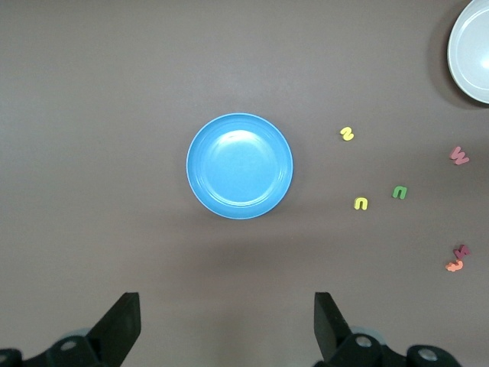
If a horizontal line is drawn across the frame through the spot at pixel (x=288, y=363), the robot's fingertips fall above it.
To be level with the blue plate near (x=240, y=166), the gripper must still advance 16 inches.
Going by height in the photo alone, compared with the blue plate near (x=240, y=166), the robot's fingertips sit lower.
